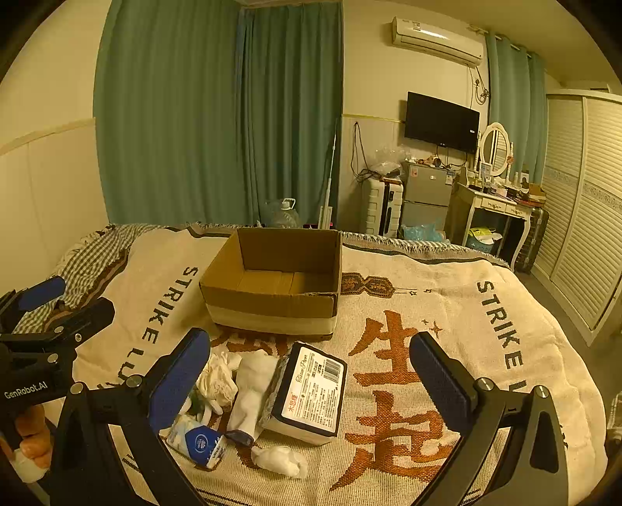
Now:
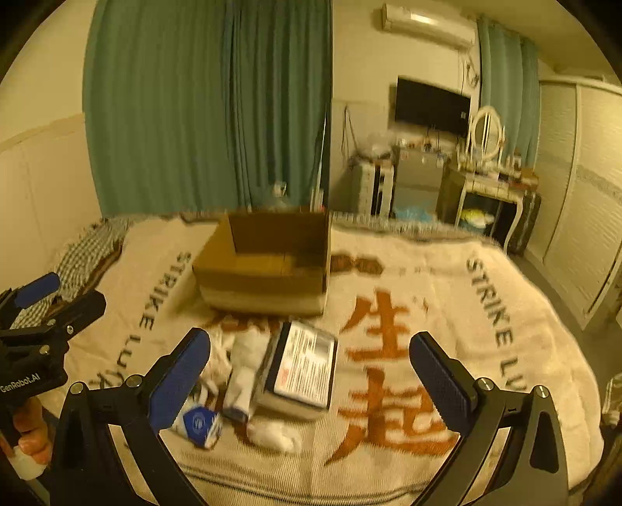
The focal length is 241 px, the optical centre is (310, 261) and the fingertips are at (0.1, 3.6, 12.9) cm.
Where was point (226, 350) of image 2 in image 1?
[232, 371]
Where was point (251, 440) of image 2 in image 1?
[255, 463]
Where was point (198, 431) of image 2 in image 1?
[200, 452]
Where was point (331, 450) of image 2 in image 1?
[337, 475]
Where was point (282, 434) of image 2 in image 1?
[288, 459]
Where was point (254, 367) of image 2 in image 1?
[261, 390]
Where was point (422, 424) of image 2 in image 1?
[430, 449]
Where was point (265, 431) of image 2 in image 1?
[270, 455]
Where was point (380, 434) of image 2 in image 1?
[388, 459]
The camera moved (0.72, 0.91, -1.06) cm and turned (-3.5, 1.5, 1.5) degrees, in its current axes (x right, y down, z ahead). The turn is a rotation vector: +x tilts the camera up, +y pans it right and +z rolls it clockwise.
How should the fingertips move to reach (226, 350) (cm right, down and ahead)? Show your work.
Match in image 1: (232, 371)
Lens distortion: too large to triangulate
Depth: about 33.4 cm
Right of the camera: about -12.9 cm
Down from the camera: about 13.7 cm
From the fingertips = (right, down, depth) - fingertips = (-12.9, 13.7, 33.4) - (0.1, 3.6, 12.9) = (-13.0, 10.1, 20.5) cm
Between the fingers? no
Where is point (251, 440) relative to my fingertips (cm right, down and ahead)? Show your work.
Match in image 1: (255, 463)
Lens distortion: too large to triangulate
Depth: about 21.8 cm
Right of the camera: about -7.0 cm
Down from the camera: about 21.0 cm
From the fingertips = (right, down, depth) - fingertips = (-7.0, 21.0, 21.8) - (0.1, 3.6, 12.9) = (-7.1, 17.4, 8.9) cm
Between the fingers? no
